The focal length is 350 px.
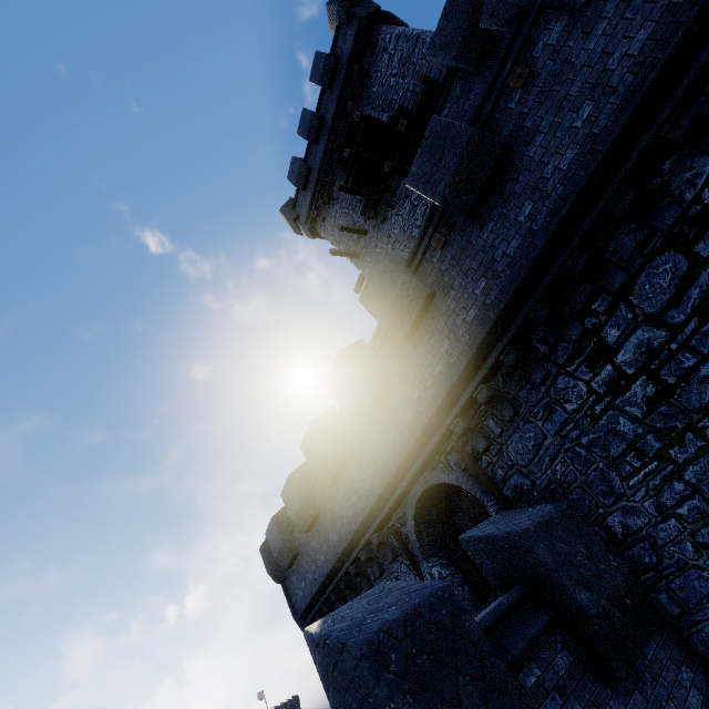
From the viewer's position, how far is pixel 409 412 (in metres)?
8.83

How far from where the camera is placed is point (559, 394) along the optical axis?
6.43 m

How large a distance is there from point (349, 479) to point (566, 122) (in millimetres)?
9999

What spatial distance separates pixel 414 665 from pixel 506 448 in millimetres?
4842

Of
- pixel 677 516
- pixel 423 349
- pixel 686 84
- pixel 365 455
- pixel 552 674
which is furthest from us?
pixel 365 455

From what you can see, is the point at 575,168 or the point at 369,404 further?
the point at 369,404

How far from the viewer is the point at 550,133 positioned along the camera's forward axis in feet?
19.2

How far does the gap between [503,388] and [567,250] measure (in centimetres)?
285

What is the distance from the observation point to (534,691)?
3.99m

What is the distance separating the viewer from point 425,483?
9.06 meters

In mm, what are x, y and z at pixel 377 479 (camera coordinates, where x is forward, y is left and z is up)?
(10008, -641, -3518)

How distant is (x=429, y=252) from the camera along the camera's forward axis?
8016 millimetres

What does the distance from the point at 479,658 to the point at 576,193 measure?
632 centimetres

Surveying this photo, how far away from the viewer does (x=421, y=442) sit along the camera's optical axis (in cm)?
862

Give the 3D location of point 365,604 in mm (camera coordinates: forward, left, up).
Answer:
(4375, -130, -3083)

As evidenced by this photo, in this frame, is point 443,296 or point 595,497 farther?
point 443,296

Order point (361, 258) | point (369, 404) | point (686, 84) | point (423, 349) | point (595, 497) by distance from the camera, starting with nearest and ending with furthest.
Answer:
point (686, 84), point (595, 497), point (423, 349), point (369, 404), point (361, 258)

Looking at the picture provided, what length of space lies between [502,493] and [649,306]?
4.35m

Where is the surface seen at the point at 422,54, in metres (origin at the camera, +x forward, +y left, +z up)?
(14.10, -2.71, 11.92)

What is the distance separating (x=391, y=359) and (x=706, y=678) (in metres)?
7.24

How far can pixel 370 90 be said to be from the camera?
54.6 ft

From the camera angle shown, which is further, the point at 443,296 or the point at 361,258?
the point at 361,258

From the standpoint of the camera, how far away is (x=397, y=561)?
1027 cm
